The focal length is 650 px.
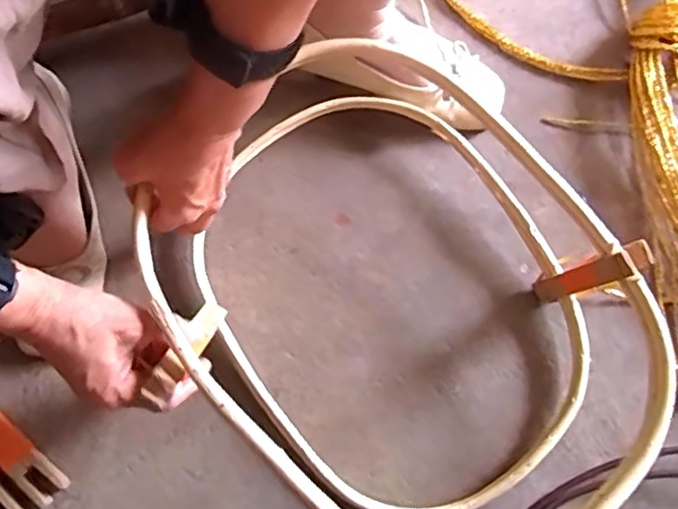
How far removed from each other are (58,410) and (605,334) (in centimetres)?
46.4

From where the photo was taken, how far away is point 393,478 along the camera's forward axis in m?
0.527

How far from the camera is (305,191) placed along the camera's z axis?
593 mm

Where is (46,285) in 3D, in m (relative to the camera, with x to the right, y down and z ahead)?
(-0.180, 0.019, 0.398)

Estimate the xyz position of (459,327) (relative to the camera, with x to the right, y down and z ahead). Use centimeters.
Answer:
(10.4, 6.2, 56.7)

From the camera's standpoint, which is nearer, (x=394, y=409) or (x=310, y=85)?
(x=394, y=409)

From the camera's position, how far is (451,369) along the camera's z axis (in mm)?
557

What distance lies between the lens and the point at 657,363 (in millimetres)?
470

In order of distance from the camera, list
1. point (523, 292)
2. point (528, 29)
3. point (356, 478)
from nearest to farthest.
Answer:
1. point (356, 478)
2. point (523, 292)
3. point (528, 29)

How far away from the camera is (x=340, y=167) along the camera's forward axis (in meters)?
0.597

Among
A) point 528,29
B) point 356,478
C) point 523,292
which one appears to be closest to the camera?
point 356,478

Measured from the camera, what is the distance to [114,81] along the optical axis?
61.5 cm

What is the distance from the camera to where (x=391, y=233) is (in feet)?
1.918

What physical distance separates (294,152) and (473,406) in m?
0.276

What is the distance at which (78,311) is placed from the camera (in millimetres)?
406

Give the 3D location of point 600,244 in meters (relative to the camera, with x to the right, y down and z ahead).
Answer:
(0.194, -0.008, 0.480)

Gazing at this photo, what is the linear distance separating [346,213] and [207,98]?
0.228 meters

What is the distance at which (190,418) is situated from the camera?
0.538 meters

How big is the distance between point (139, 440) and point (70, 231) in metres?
0.177

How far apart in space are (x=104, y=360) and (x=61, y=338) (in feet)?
0.101

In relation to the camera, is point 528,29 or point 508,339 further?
point 528,29

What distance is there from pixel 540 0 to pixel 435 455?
0.469 m
